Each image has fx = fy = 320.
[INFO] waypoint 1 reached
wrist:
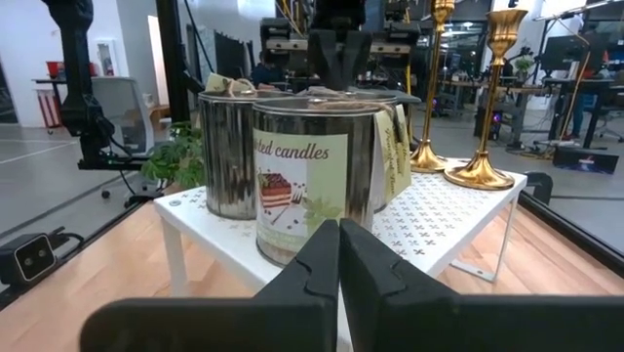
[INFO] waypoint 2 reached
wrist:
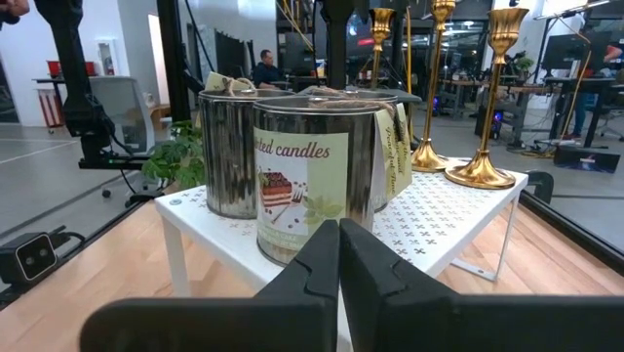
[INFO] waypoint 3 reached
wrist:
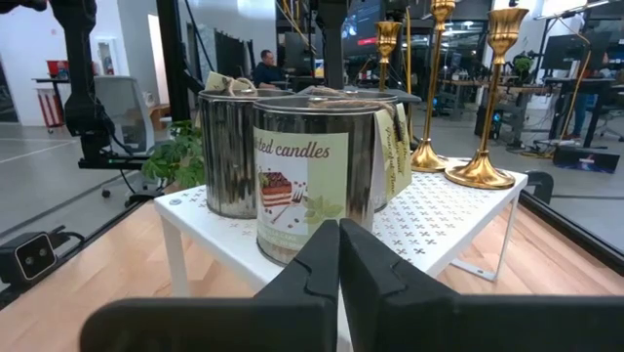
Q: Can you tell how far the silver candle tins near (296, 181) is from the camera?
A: around 0.16 m
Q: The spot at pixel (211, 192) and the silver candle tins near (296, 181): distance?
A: around 0.11 m
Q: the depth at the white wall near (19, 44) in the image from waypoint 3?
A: around 3.83 m
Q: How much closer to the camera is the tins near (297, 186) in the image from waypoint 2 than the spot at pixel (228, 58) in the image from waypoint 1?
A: 5.03 m
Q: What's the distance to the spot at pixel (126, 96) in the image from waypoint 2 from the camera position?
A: around 2.21 m
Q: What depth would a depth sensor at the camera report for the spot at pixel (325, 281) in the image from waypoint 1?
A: around 0.06 m
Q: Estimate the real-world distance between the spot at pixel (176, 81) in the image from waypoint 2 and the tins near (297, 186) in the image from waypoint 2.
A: around 0.67 m
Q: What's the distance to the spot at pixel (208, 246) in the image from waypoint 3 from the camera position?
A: around 0.21 m
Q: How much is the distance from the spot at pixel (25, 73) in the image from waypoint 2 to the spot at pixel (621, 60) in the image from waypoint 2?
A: around 6.95 m
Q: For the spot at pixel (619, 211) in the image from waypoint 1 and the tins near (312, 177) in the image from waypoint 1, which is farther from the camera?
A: the spot at pixel (619, 211) in the image from waypoint 1
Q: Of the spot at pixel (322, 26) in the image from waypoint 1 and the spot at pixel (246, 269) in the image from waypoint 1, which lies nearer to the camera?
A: the spot at pixel (246, 269) in the image from waypoint 1
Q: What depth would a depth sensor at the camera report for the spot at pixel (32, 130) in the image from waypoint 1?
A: around 4.70 m
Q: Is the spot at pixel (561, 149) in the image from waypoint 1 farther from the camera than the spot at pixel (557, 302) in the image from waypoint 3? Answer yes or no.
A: yes
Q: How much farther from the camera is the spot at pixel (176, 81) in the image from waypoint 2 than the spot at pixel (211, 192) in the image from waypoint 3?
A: 0.48 m
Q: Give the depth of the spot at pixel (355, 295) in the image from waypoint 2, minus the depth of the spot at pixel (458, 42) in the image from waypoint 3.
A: -5.34 m
